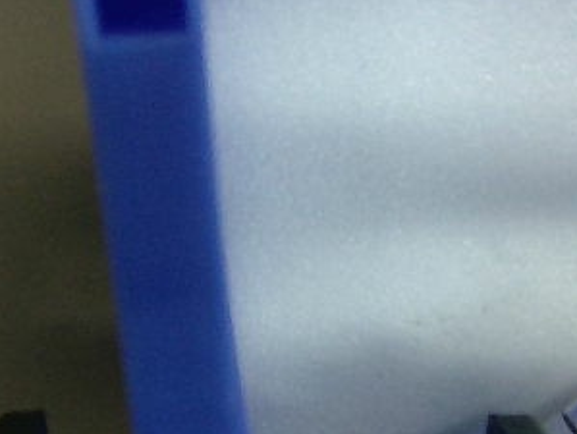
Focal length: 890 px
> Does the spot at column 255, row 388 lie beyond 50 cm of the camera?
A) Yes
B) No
B) No
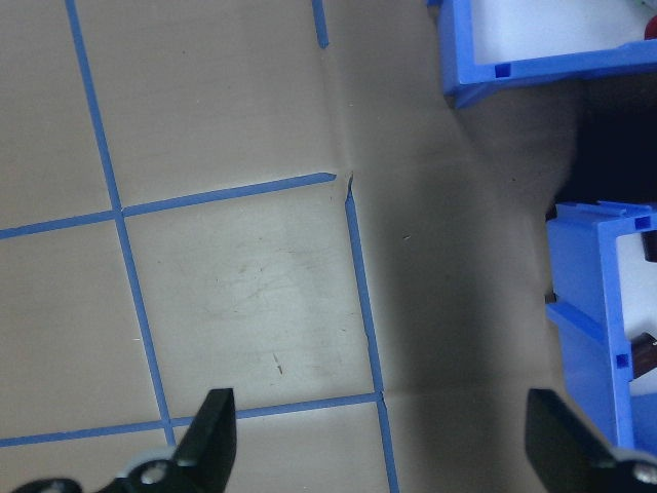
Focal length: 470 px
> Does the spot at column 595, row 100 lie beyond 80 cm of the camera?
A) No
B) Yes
A) No
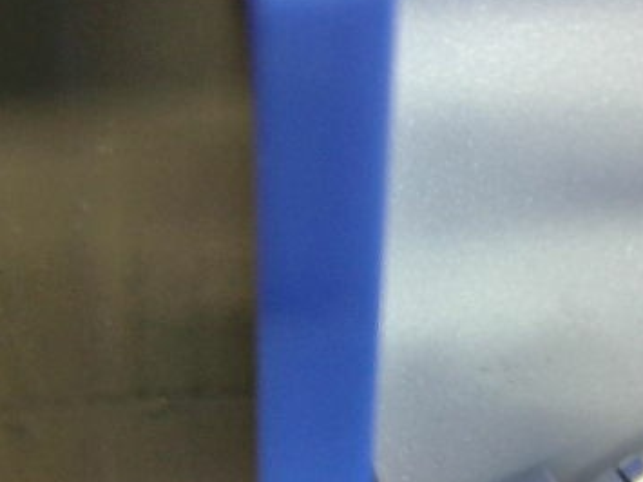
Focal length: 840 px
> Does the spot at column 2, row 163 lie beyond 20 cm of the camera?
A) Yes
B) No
A) Yes
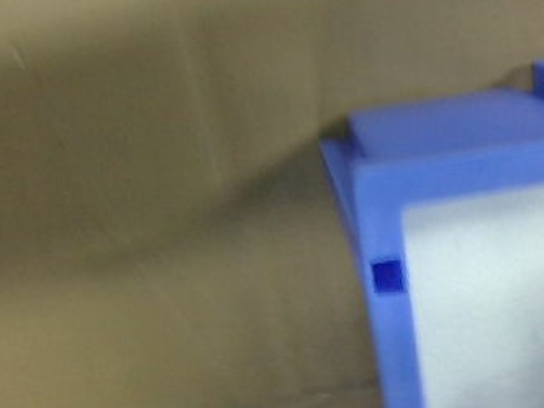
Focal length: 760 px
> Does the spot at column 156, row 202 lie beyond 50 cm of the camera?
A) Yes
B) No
B) No
